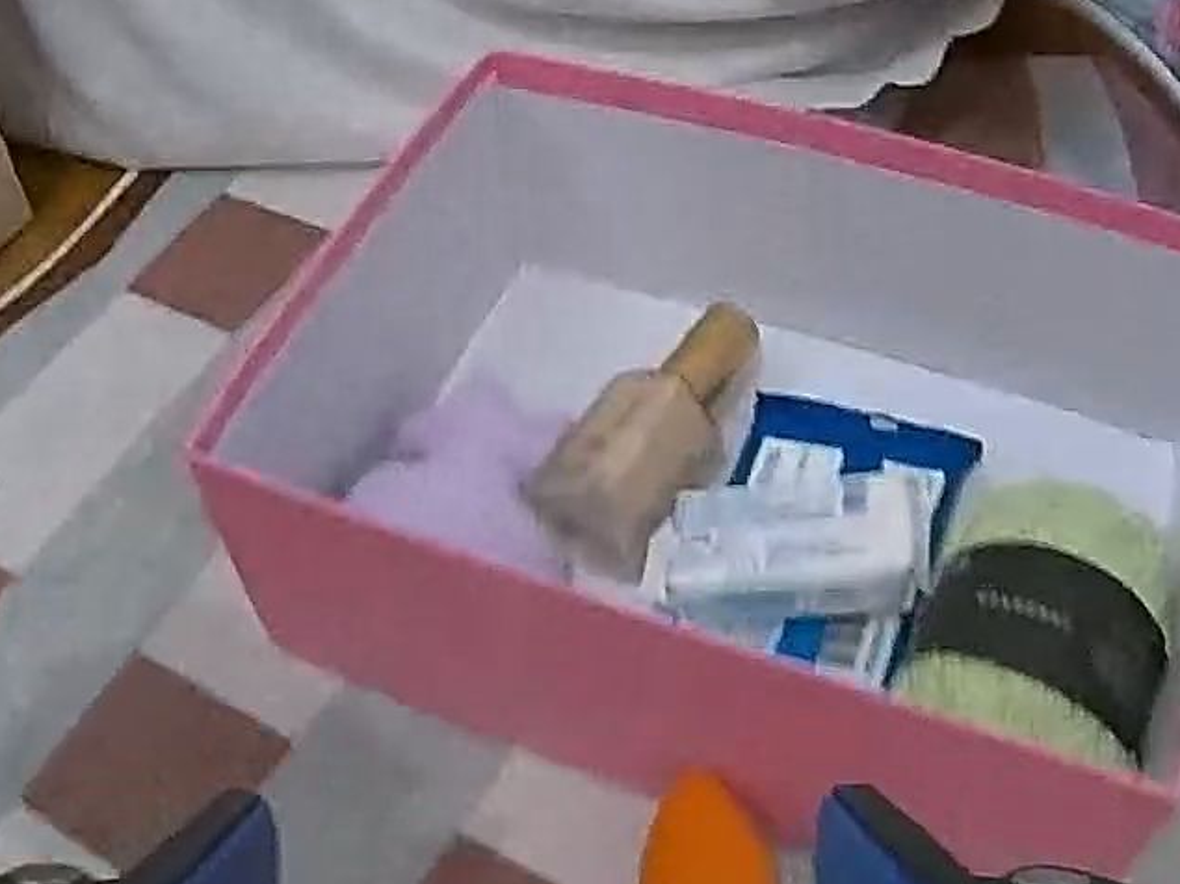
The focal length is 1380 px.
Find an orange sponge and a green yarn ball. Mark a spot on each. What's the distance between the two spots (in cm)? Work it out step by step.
Orange sponge: pixel (707, 866), depth ≈ 37.3 cm
Green yarn ball: pixel (1058, 515), depth ≈ 39.0 cm
Gap in the image plane ≈ 14.4 cm
Depth gap = 39.0 - 37.3 = 1.7 cm
Straight-line distance = sqrt(gap in the image plane^2 + depth gap^2) = sqrt(14.4^2 + 1.7^2) = 14.5 cm
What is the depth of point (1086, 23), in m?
0.45
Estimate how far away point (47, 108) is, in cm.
61.1
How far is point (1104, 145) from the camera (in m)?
0.50
